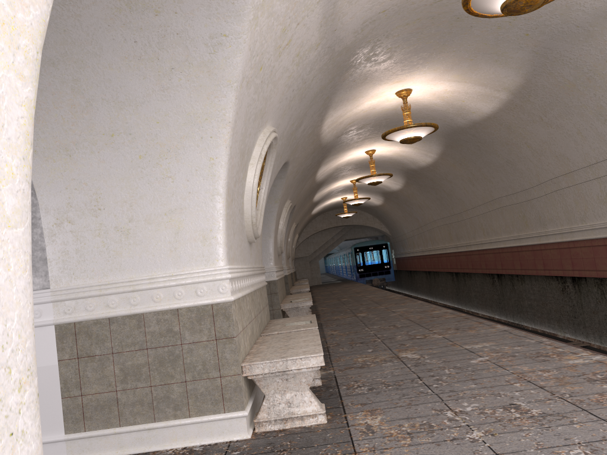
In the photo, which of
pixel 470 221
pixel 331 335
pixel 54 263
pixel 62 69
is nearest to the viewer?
pixel 62 69

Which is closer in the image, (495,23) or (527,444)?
(527,444)

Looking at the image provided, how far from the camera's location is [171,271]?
12.6ft

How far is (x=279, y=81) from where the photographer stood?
192 inches

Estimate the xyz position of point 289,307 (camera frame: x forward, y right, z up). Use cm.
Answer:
(982, -26, -149)

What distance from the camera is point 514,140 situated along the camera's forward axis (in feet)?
33.5

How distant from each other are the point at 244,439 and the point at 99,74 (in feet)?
8.72

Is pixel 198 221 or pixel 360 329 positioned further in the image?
pixel 360 329

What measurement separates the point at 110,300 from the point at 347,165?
1234cm

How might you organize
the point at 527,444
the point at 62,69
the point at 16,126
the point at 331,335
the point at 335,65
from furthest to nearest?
the point at 331,335, the point at 335,65, the point at 62,69, the point at 527,444, the point at 16,126

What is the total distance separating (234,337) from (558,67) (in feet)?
20.5

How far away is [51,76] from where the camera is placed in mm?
3375

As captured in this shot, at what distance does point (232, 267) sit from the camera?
399cm

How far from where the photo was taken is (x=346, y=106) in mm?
8939

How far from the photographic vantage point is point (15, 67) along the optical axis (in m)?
1.06

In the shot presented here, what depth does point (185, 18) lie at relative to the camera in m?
3.17

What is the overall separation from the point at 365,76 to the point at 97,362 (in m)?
5.75

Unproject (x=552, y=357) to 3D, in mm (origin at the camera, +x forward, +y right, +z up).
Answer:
(4938, 2336, -1222)

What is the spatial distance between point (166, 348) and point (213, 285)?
0.56 m

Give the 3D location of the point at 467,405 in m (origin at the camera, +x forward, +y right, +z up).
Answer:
(3.80, 1.19, -1.29)

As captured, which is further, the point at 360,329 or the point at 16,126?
the point at 360,329

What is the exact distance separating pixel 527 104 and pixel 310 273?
74.5ft

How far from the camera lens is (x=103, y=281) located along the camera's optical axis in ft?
12.6
